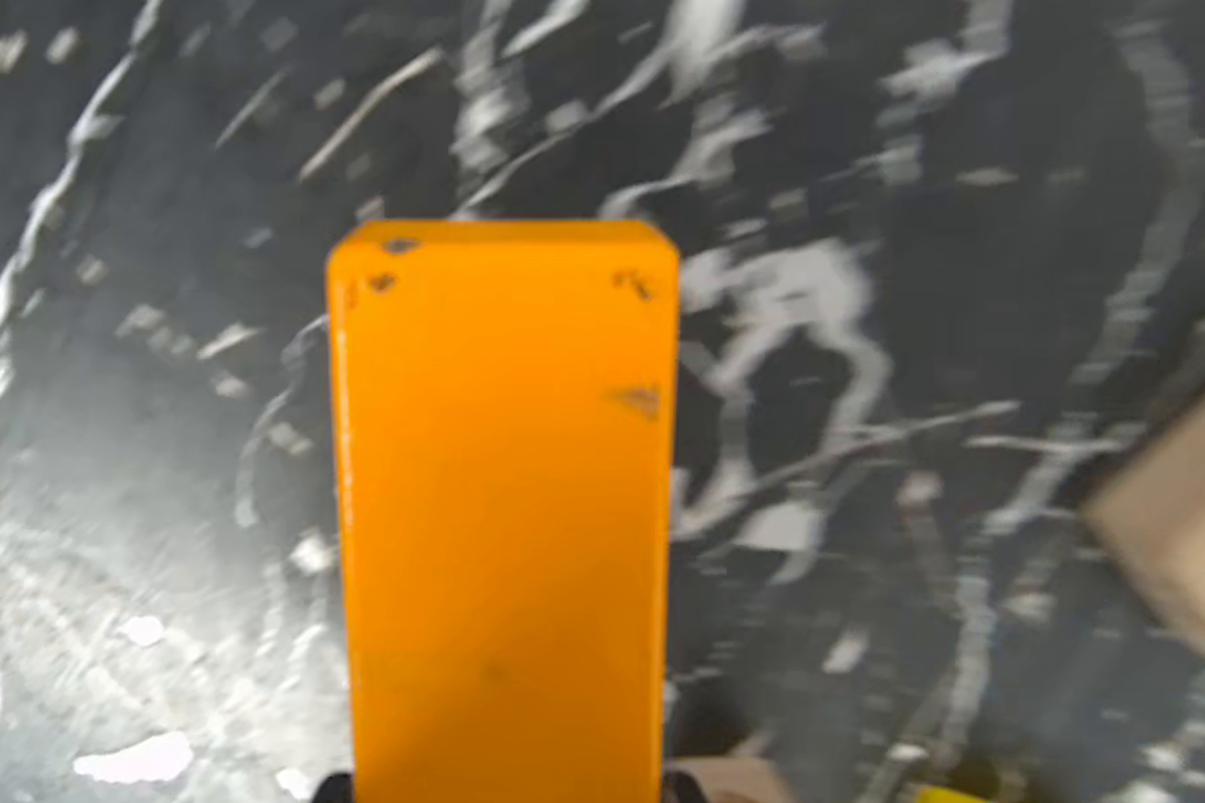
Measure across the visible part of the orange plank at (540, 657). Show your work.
Physical size: about 2.5 cm
Edges: (349, 657), (662, 657)
Size in pixels = 662 - 349 = 313 px
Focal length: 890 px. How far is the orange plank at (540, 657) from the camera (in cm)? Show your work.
Depth = focal length * physical size / size in pixels = 890 * 2.5 / 313 = 7.1 cm
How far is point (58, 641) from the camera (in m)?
0.117
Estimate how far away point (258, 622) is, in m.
0.119
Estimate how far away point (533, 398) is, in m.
0.067
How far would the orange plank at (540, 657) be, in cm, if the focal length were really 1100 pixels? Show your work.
Depth = focal length * physical size / size in pixels = 1100 * 2.5 / 313 = 8.8 cm
